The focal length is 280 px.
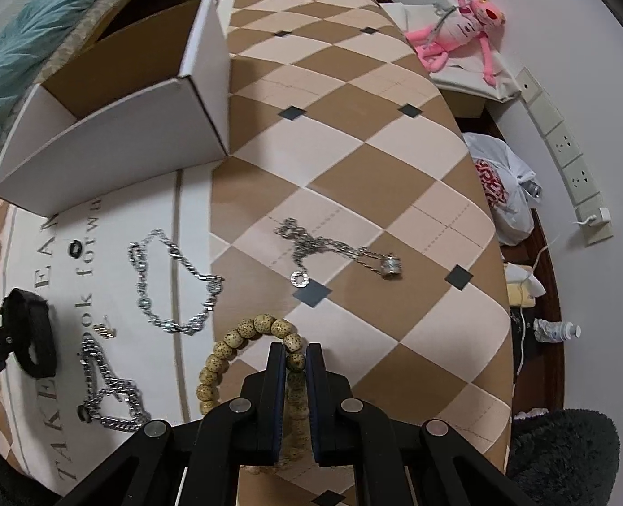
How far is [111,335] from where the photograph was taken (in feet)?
0.438

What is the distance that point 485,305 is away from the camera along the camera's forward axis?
0.137 m

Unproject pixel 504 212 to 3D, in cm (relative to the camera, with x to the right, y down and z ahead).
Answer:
(41.3, -9.7, 48.2)

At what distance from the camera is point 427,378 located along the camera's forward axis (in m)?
0.127

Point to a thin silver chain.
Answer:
(172, 286)

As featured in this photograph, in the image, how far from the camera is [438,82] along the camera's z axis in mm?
510

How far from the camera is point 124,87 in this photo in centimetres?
17.6

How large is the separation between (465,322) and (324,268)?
8.6cm

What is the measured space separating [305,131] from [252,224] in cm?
7.2

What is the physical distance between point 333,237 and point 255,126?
9.3 centimetres

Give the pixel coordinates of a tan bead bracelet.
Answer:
(248, 335)

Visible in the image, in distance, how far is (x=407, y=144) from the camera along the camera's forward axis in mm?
164

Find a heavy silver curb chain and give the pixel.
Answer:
[113,393]

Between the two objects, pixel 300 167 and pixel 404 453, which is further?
pixel 300 167

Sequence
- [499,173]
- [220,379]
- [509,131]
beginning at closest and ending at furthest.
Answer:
[220,379]
[499,173]
[509,131]

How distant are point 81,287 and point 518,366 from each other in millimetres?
795

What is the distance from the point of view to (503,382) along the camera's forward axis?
12.4cm

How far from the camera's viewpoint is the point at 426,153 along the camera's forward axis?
0.162m

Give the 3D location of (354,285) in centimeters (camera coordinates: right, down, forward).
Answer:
(2.2, 1.7, 14.1)

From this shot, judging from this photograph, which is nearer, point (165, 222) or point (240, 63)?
point (165, 222)
